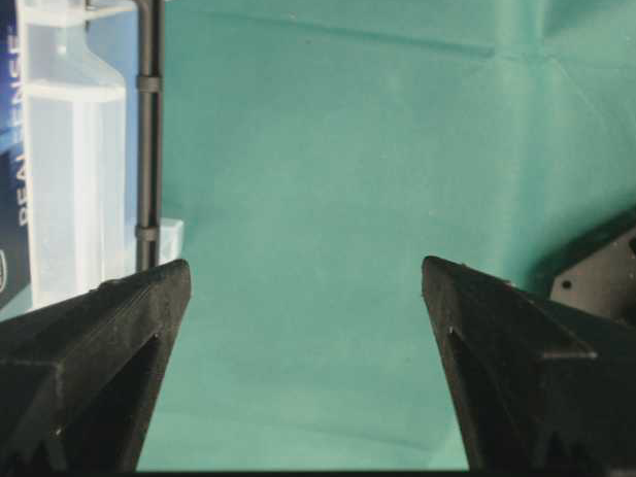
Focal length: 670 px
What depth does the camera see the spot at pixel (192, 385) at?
It's about 16.3 in away.
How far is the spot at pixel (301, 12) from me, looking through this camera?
It's about 13.2 in away.
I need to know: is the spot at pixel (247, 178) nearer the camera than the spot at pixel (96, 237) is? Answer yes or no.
no
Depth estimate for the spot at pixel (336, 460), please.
16.8 in or so.
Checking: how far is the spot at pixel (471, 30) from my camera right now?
Close to 13.1 in.
